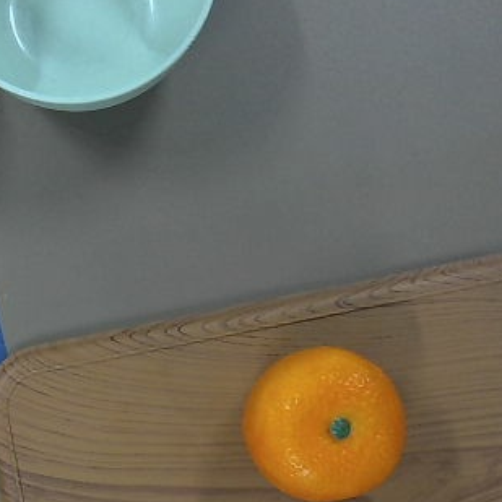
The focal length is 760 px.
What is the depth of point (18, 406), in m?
0.379
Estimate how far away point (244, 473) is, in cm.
37.4
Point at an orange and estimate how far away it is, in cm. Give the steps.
Location: (322, 418)
Edges: (248, 450), (401, 399)
Apparent size = sqrt((401 - 248)**2 + (450 - 399)**2) = 161 px
Physical size ~ 7.1 cm
Distance = focal length * physical size / apparent size = 760 * 7.1 / 161 = 33.5 cm
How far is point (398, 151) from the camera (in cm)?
40.0
